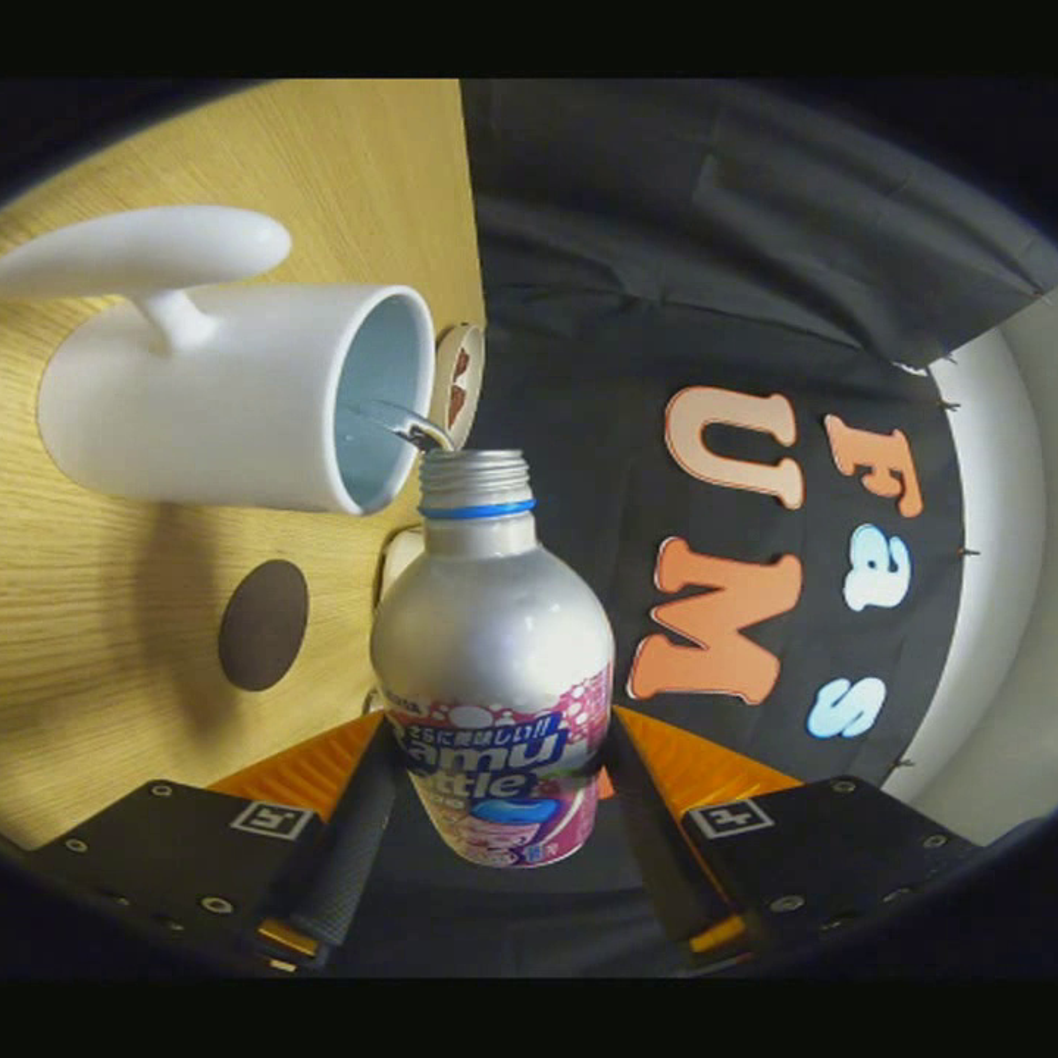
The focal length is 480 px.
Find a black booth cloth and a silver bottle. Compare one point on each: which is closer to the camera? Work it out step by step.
Black booth cloth: at (713, 293), depth ≈ 74.0 cm
Silver bottle: at (491, 617), depth ≈ 10.5 cm
Comparison: 10.5 < 74.0
Answer: silver bottle
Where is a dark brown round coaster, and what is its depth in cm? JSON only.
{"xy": [263, 625], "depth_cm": 27.9}
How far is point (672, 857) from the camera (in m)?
0.071
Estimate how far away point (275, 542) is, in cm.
27.6
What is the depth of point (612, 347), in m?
0.810
